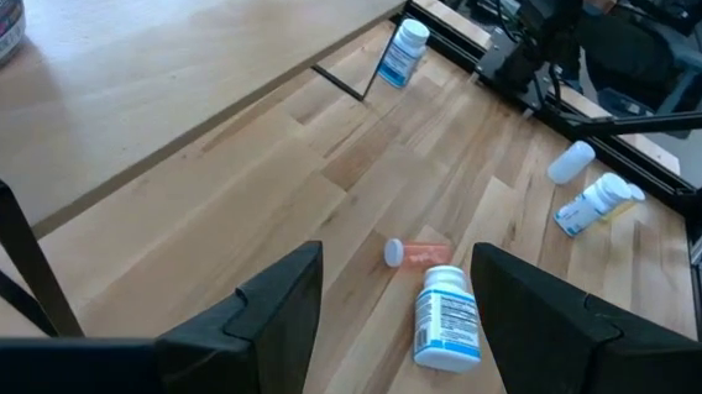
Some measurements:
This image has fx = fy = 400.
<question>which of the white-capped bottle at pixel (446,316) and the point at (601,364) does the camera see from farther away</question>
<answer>white-capped bottle at pixel (446,316)</answer>
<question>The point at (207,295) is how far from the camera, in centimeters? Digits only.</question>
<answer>32.2</answer>
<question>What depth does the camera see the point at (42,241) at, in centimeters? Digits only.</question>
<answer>30.7</answer>
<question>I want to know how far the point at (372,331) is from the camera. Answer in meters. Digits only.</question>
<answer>0.348</answer>
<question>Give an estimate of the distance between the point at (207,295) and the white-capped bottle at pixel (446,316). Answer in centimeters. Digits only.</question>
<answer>19.7</answer>
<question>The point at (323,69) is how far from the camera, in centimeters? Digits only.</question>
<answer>54.5</answer>
